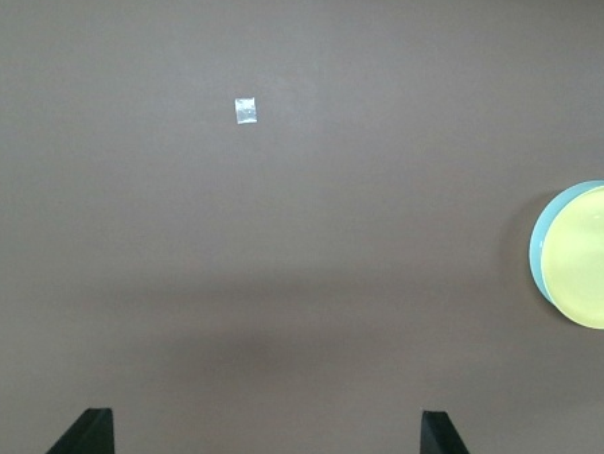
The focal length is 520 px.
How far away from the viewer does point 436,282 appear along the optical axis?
62.6cm

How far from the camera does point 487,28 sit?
0.596 meters

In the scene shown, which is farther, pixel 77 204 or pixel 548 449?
pixel 548 449

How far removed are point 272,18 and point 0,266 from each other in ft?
1.396

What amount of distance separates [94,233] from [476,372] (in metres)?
0.487

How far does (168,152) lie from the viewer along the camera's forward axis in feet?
1.962

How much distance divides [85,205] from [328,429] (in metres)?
0.395

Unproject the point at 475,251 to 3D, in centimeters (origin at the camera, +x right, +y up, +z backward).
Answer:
(20.8, -2.9, -62.4)

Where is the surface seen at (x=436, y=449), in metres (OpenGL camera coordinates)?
(0.034, -0.056, -0.130)

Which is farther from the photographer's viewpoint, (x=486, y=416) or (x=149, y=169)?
(x=486, y=416)

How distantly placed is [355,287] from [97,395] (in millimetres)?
336

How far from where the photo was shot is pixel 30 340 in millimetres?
616

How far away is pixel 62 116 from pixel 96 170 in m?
0.071

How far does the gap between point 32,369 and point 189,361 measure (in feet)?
0.614

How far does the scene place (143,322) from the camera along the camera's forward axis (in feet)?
2.028

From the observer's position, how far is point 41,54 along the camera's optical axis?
0.581 meters

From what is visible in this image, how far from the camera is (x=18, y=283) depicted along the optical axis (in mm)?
609

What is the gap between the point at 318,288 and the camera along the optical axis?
24.48 inches

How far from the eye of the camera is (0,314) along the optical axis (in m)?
0.612

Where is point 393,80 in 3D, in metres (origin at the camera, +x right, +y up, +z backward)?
(0.105, 0.169, -0.599)
